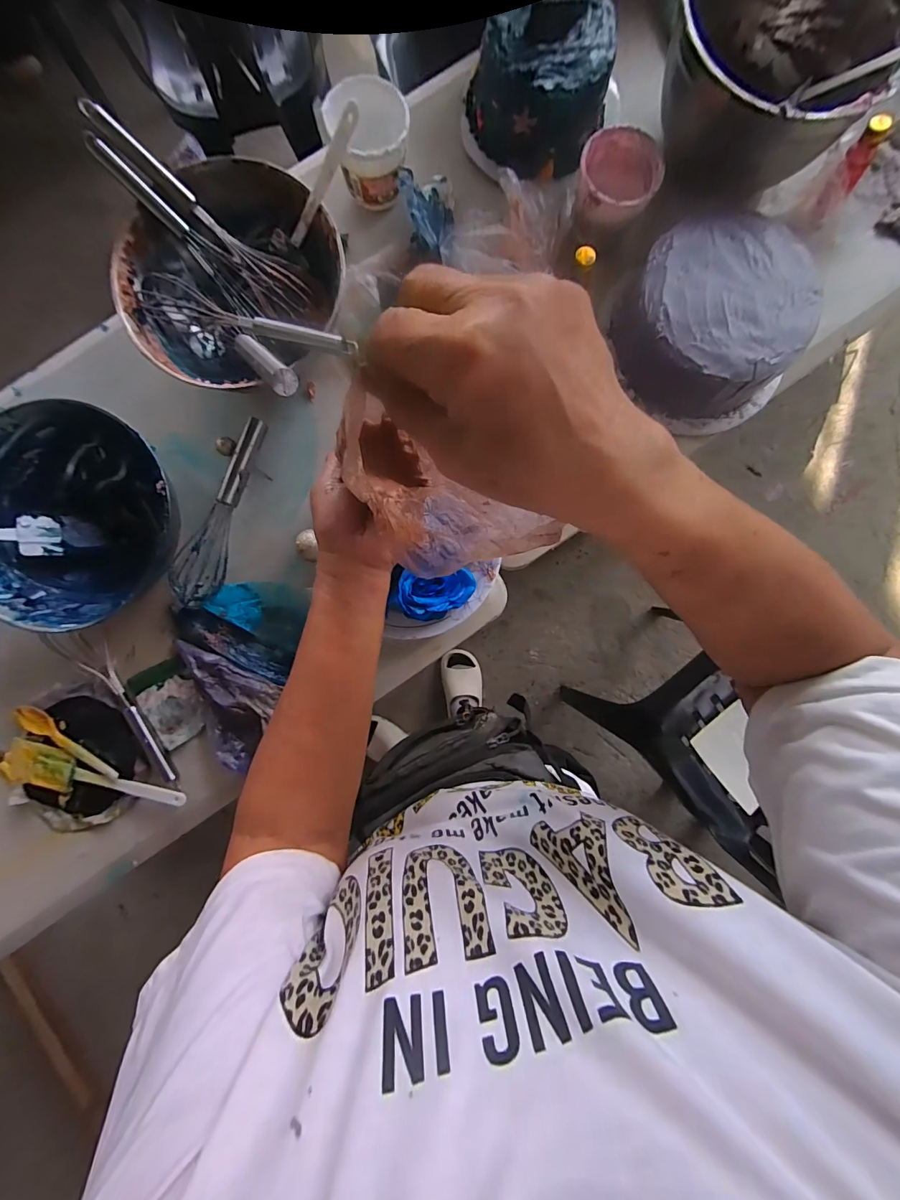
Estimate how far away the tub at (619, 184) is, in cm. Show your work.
Edge pixels: (617, 126), (617, 229)
Real size ~ 12.7 cm
Apparent size = 229 - 126 = 103 px
Focal length ~ 420 px
Distance from the camera = focal length * real size / apparent size = 420 * 12.7 / 103 = 51.8 cm
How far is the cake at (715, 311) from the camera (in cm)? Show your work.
Edge pixels: (715, 215), (715, 433)
Real size ~ 26.1 cm
Apparent size = 433 - 215 = 218 px
Distance from the camera = focal length * real size / apparent size = 420 * 26.1 / 218 = 50.3 cm
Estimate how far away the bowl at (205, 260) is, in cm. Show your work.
Edge pixels: (78, 100), (349, 354)
Real size ~ 41.9 cm
Apparent size = sqrt((349 - 78)**2 + (354 - 100)**2) = 371 px
Distance from the camera = focal length * real size / apparent size = 420 * 41.9 / 371 = 47.4 cm
